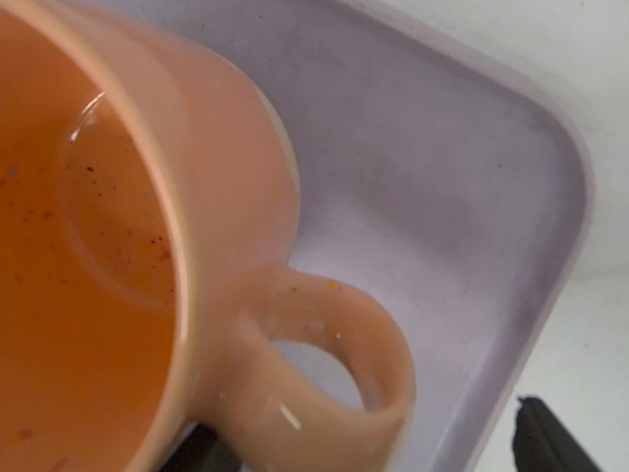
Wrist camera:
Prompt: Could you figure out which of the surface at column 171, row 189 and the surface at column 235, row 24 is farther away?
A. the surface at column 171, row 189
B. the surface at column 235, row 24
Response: B. the surface at column 235, row 24

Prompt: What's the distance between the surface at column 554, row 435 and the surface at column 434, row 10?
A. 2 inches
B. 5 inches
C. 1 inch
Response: B. 5 inches

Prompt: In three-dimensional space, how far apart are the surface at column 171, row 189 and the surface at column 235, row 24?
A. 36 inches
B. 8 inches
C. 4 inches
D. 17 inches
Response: C. 4 inches

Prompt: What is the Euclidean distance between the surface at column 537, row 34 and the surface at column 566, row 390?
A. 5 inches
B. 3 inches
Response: A. 5 inches

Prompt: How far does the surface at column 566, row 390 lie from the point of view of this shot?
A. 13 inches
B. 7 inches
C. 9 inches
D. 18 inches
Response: B. 7 inches

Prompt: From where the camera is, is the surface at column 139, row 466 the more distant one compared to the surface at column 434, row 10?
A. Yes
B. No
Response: B. No

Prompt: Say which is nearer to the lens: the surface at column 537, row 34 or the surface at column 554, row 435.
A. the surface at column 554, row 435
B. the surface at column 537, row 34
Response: A. the surface at column 554, row 435

